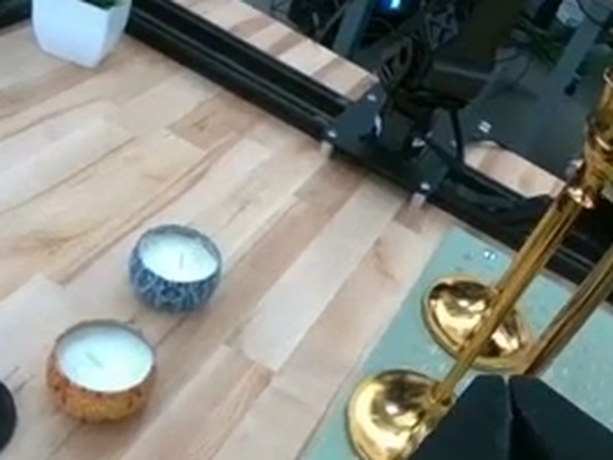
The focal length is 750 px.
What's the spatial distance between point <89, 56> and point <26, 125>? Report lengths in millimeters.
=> About 124 millimeters.
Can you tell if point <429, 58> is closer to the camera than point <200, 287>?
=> No
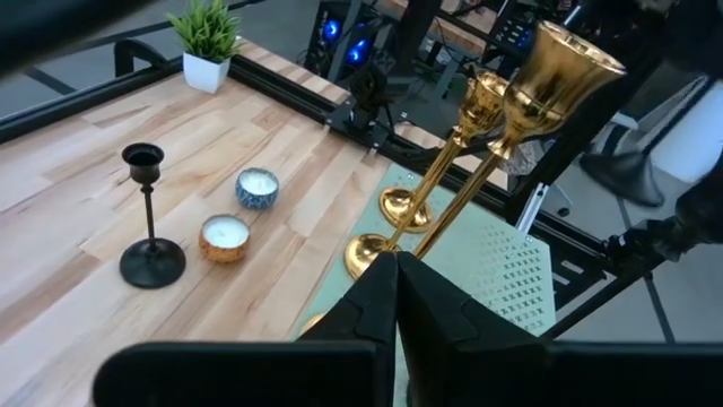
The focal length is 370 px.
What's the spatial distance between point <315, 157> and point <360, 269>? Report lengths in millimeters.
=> About 430 millimeters.
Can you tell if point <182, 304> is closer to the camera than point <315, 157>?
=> Yes
